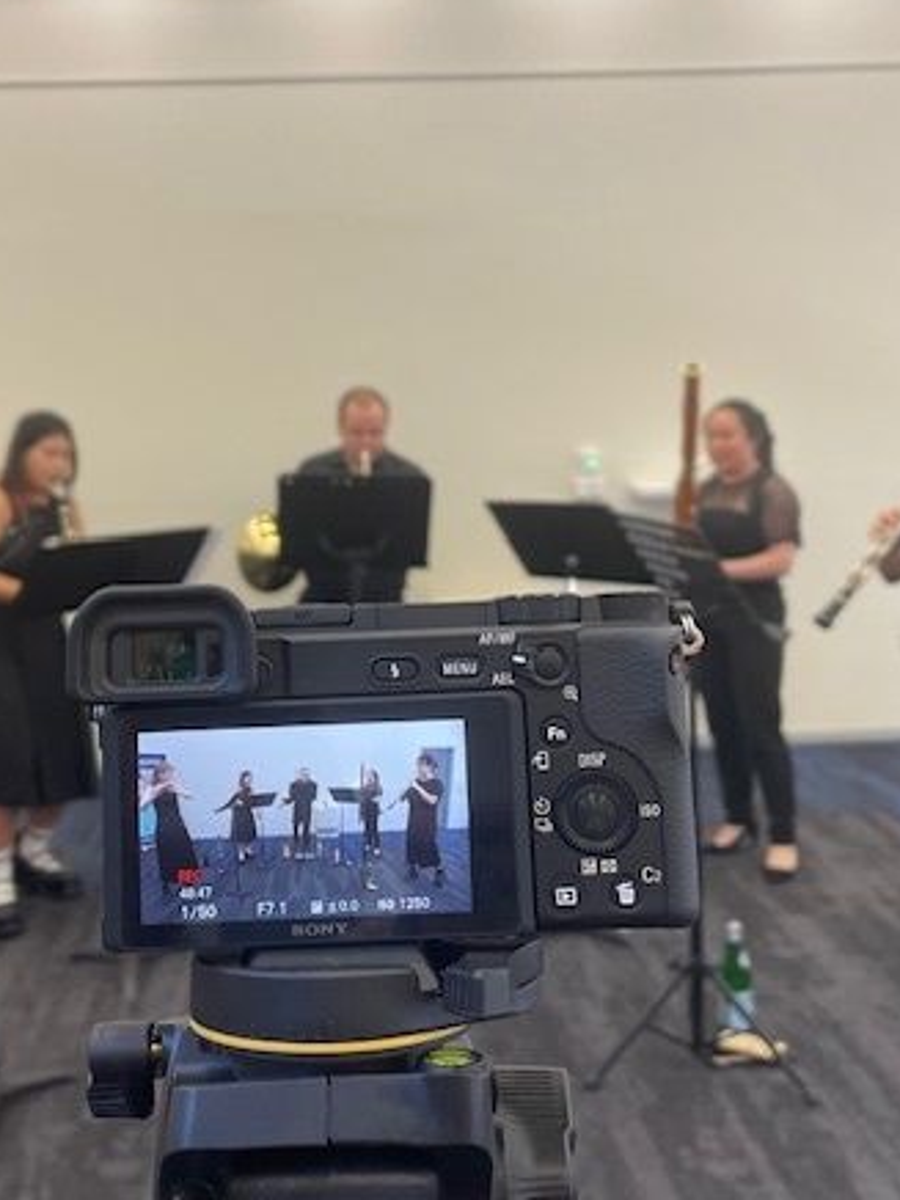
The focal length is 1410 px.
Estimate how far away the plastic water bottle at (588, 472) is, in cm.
584.0
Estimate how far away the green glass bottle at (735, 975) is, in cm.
311.7
